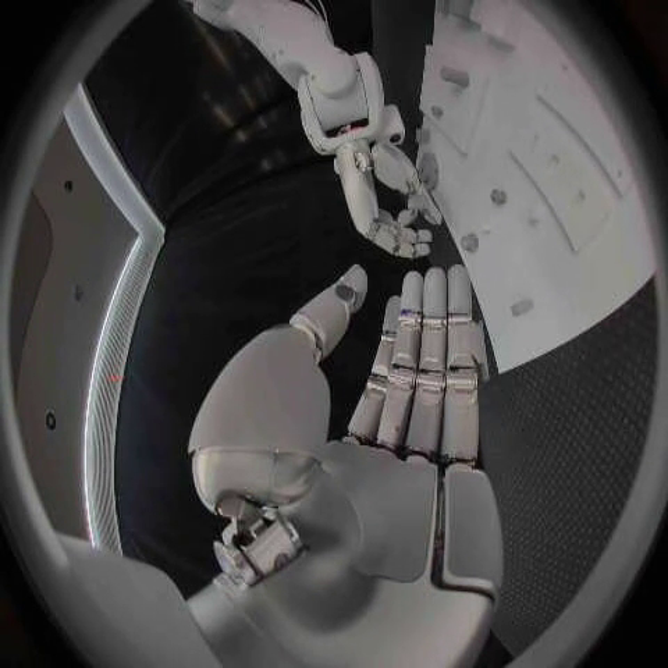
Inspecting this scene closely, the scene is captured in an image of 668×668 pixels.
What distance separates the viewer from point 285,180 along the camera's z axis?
1340 mm

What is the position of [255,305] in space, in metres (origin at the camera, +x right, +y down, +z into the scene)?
(-0.397, -0.112, 0.874)

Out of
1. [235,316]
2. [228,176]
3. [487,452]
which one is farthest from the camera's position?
[228,176]

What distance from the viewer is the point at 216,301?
36.11 inches

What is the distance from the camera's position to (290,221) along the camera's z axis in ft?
3.614

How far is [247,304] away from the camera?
34.81 inches

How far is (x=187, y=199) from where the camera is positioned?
3.854 ft

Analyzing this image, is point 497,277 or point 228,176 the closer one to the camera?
point 497,277

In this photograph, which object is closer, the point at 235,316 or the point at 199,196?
the point at 235,316

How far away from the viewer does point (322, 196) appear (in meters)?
1.177

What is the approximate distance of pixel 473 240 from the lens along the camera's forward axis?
0.707 ft

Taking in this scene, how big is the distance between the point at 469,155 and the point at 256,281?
0.967 m

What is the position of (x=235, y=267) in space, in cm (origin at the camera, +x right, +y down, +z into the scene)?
(-59.4, -31.3, 100.3)

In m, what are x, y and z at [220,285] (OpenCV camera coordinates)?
(-0.666, -0.222, 0.960)

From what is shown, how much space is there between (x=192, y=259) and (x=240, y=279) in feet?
1.827

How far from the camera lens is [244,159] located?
45.09 inches

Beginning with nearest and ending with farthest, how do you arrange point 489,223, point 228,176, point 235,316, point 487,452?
1. point 489,223
2. point 487,452
3. point 235,316
4. point 228,176

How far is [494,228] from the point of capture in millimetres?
179

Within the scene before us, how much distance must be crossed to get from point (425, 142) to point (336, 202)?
944 millimetres

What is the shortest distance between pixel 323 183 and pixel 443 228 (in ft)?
3.992

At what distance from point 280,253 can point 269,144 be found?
2.749 ft

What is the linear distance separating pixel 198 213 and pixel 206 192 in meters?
0.232
